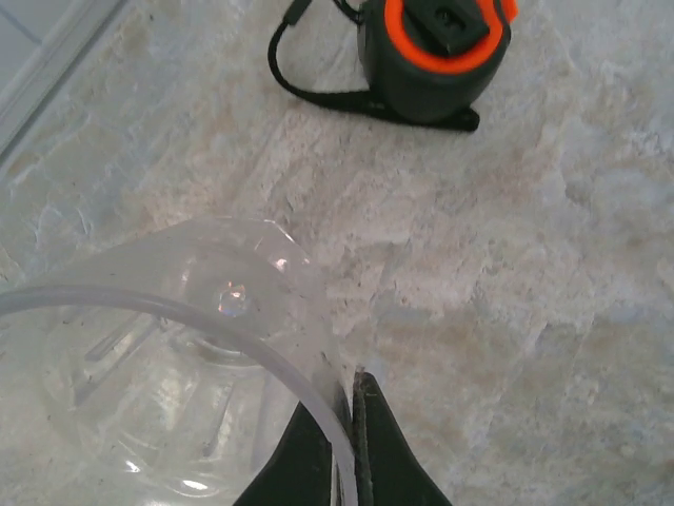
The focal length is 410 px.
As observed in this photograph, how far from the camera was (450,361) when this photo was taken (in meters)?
0.173

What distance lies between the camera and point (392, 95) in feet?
0.545

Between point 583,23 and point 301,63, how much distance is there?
13.3 centimetres

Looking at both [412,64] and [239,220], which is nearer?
[412,64]

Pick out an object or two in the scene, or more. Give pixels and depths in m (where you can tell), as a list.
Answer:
- orange-and-black tape measure (436,53): 0.149 m
- clear cup (158,358)

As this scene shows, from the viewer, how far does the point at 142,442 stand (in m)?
0.157

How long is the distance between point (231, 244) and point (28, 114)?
10.6 cm

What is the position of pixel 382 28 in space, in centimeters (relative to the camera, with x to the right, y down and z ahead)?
(1.7, -8.2, 15.0)

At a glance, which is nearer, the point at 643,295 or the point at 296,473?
the point at 296,473

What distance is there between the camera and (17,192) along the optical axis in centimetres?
17.3

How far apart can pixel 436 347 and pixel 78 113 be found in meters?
0.184

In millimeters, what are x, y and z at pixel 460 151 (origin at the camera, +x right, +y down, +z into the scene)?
(55, -46, 182)

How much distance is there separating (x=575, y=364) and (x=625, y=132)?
10.7 cm

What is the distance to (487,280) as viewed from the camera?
0.177 metres

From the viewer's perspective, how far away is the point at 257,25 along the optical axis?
0.184m

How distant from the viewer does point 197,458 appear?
156 mm

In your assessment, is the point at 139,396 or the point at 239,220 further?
the point at 239,220

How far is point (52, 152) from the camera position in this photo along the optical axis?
0.175m
